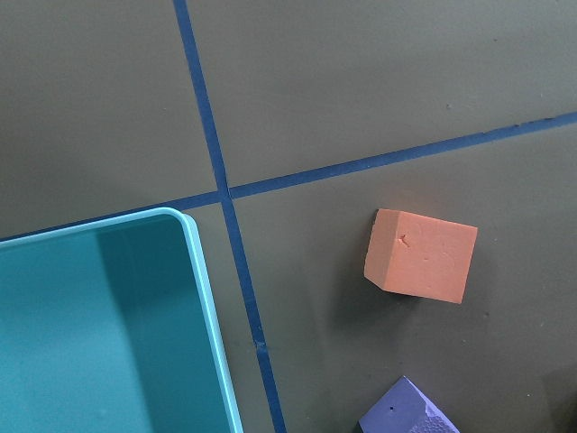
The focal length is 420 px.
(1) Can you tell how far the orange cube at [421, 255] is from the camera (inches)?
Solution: Roughly 12in
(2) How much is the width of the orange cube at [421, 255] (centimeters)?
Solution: Roughly 8cm
